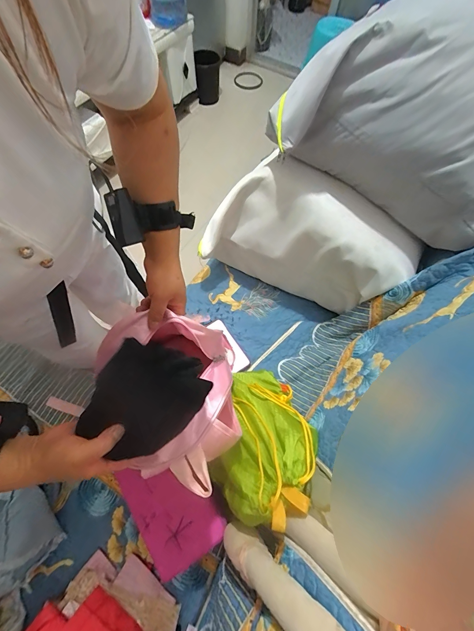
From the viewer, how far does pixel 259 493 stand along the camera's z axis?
0.453m

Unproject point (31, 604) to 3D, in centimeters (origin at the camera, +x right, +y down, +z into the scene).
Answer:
(-39.4, 55.4, 55.0)

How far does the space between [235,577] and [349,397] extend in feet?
1.292

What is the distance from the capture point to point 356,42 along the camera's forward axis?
49.4cm

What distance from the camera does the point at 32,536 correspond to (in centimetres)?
54.6

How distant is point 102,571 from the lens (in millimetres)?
568

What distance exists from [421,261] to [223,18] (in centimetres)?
225.2

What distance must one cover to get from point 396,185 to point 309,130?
225mm

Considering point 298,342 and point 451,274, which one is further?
point 298,342

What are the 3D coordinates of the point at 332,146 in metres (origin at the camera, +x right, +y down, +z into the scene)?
(0.201, -0.355, 0.601)

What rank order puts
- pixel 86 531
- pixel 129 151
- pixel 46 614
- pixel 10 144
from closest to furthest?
pixel 10 144, pixel 129 151, pixel 46 614, pixel 86 531

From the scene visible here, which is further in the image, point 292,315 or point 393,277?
point 292,315

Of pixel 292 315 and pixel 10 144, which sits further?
pixel 292 315

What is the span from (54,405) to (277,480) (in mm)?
572

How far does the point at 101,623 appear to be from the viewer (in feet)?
1.630

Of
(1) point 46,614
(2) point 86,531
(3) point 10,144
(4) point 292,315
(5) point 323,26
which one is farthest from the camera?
(5) point 323,26

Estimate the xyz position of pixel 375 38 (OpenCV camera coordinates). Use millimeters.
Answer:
(242, -485, 502)

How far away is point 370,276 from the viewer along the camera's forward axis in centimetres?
66.3

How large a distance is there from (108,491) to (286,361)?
0.527m

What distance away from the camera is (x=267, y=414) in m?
0.590

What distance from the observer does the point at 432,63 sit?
45.3cm

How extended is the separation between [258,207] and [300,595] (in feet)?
2.467

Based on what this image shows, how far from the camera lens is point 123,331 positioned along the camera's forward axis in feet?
1.415
